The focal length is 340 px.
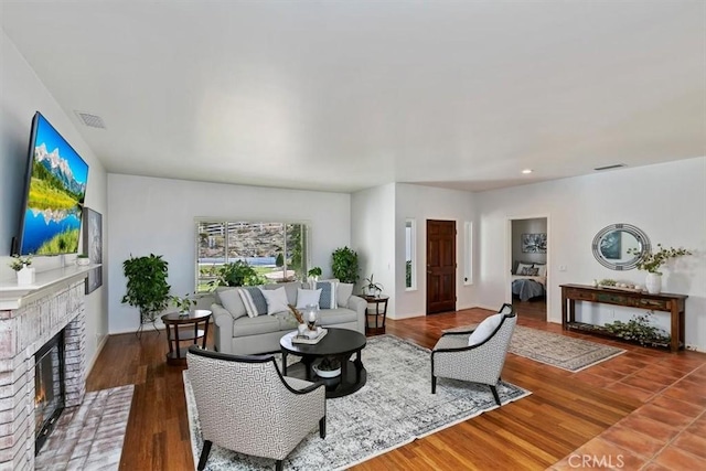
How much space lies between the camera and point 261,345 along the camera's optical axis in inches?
175

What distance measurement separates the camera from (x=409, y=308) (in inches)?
265

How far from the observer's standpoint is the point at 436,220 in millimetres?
7137

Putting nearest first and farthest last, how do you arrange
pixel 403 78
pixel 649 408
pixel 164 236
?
pixel 403 78 → pixel 649 408 → pixel 164 236

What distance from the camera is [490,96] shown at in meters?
2.68

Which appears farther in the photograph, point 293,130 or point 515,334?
point 515,334

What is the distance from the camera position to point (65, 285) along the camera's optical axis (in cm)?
248

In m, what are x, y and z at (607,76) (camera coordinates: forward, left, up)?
(2.36, -1.78, 1.11)

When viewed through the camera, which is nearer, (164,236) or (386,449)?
(386,449)

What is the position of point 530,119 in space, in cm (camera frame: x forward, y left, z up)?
(319, -167, 110)

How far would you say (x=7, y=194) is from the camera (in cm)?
192

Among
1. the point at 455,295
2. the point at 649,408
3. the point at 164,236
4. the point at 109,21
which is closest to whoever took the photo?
the point at 109,21

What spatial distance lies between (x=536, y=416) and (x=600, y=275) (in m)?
3.96

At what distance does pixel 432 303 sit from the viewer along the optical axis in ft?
23.2

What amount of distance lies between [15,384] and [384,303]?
197 inches

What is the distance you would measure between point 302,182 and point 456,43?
4768 millimetres

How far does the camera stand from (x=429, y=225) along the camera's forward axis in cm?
704

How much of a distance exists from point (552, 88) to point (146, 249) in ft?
20.6

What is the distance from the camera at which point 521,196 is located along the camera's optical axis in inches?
273

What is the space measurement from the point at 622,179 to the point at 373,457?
5.77m

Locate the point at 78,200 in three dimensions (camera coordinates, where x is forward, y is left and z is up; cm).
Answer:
(290, 236, 30)

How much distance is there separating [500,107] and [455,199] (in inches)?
184
